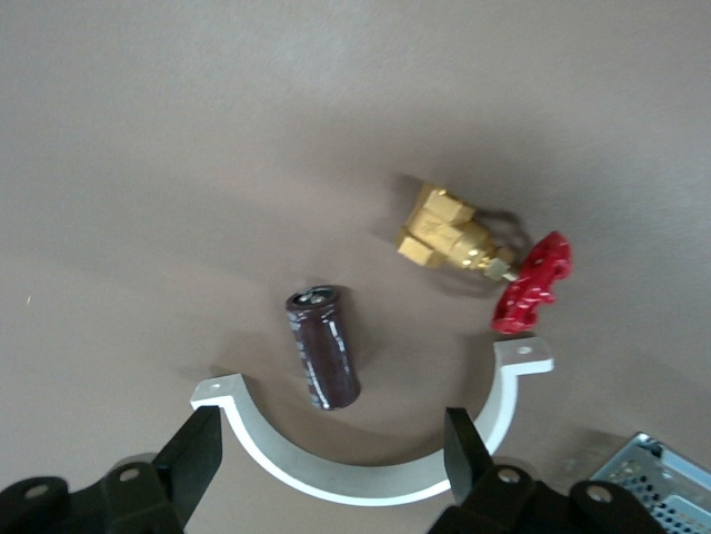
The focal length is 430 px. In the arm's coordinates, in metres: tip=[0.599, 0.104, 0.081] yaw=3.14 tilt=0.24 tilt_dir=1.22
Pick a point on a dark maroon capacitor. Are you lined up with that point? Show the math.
Dark maroon capacitor: at (323, 348)
Where the gripper would land: (350, 348)
Gap right in the image ≈ -0.012 m
Gap up in the image ≈ 0.004 m
Image right, in the arm's axes = (cos(yaw), sin(yaw)) = (cos(3.14), sin(3.14)) = (-1.000, 0.002)
Image up, in the arm's axes = (-sin(yaw), cos(yaw)) = (-0.002, -1.000)
Move = gap right × image right + gap up × image up = -0.012 × (-1.000, 0.002) + 0.004 × (-0.002, -1.000) = (0.012, -0.004) m
Target = tip + move = (0.599, 0.104) + (0.012, -0.004) = (0.611, 0.100) m
Length of the move = √(0.012² + (-0.004)²) = 0.013 m
Lined up (within 0.02 m)? 0.013 < 0.02, so yes
